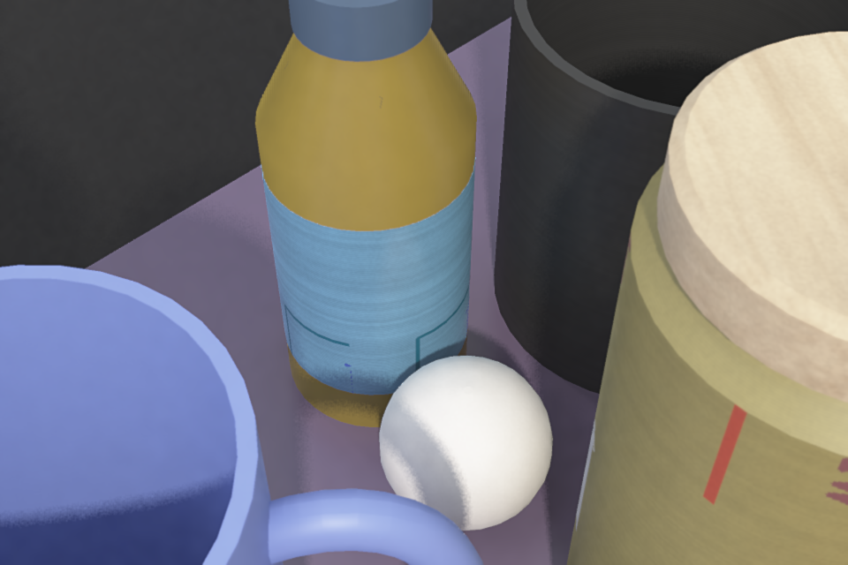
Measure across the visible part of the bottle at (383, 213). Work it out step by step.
Actual size ≈ 4.9 cm
Endpoints: (268, 213), (473, 213)
Apparent size = 473 - 268 = 205 px
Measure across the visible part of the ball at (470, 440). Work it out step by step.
Actual size ≈ 4.2 cm
Endpoints: (391, 397), (544, 481)
Apparent size = sqrt((544 - 391)^2 + (481 - 397)^2) = 175 px
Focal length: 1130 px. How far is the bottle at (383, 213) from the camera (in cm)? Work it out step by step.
Distance from the camera = focal length * actual size / apparent size = 1130 * 4.9 / 205 = 27.0 cm
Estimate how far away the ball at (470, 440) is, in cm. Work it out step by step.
Distance from the camera = focal length * actual size / apparent size = 1130 * 4.2 / 175 = 27.1 cm
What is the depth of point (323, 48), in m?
0.231
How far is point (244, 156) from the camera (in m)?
0.831
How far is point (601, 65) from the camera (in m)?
0.331
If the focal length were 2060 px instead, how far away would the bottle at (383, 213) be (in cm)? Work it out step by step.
Distance from the camera = focal length * actual size / apparent size = 2060 * 4.9 / 205 = 49.2 cm
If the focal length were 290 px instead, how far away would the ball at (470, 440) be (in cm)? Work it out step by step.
Distance from the camera = focal length * actual size / apparent size = 290 * 4.2 / 175 = 7.0 cm
